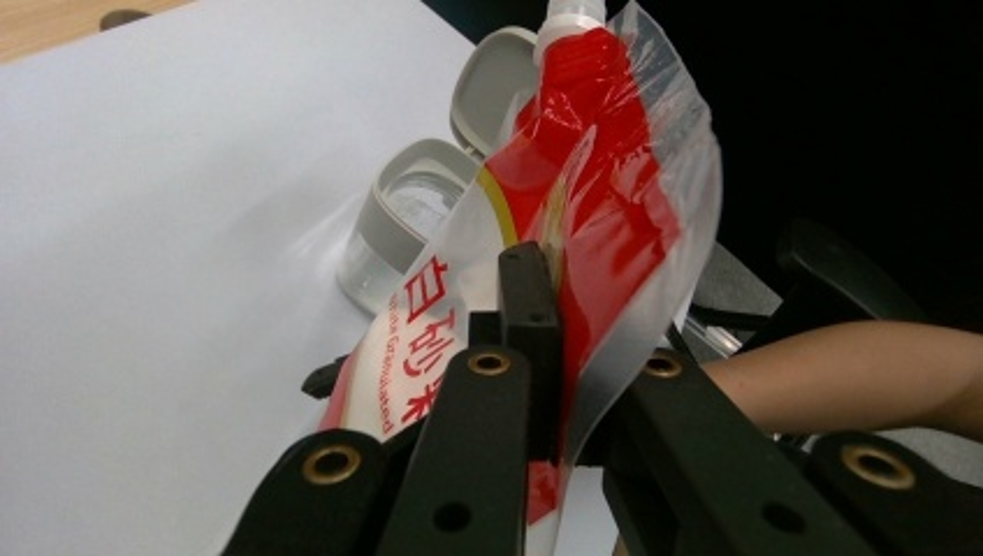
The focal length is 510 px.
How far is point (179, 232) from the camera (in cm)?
31.2
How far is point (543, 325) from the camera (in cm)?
8.4
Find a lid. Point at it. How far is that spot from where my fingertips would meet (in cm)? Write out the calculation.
Where the fingertips would meet: at (536, 287), depth ≈ 11.2 cm
Lid: at (497, 86), depth ≈ 28.9 cm
Forward = object depth - fingertip depth = 28.9 - 11.2 = 17.7 cm
Right of the fingertips ≈ -0.7 cm
Down from the fingertips ≈ -11.2 cm
Straight-line distance = √(forward² + right² + down²) = √(17.7² + (-0.7)² + (-11.2)²) = 21.0 cm
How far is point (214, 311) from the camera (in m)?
0.300
